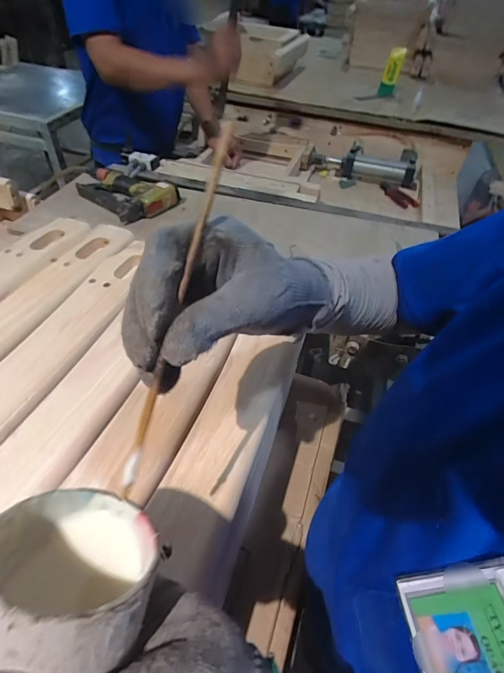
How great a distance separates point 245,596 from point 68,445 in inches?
10.81

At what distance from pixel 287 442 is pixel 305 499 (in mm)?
85

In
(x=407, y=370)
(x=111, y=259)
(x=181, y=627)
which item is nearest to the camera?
(x=181, y=627)

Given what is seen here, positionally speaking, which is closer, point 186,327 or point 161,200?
point 186,327

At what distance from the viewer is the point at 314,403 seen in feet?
2.064

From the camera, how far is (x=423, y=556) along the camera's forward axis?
0.698 feet

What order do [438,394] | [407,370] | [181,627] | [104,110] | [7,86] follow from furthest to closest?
[7,86] → [104,110] → [407,370] → [438,394] → [181,627]

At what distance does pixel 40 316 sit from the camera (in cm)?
45.4

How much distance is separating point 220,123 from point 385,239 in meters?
0.817

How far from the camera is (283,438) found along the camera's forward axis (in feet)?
1.889

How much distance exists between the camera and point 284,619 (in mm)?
430

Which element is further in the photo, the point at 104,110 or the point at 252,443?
the point at 104,110

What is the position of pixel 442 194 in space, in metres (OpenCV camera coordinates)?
(0.616, -0.458, 1.200)

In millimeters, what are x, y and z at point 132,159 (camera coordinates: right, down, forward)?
(-322, -476, 1003)

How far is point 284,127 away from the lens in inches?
50.51

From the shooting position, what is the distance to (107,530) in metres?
0.209

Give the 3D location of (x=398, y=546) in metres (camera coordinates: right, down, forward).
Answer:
(0.092, 0.131, 0.233)

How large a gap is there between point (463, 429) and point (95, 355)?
13.76 inches

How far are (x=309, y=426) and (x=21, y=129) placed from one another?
2153mm

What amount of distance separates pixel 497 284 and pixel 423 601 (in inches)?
7.71

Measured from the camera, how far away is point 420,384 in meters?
0.272

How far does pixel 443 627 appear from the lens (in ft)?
0.613

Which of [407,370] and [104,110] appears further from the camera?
[104,110]
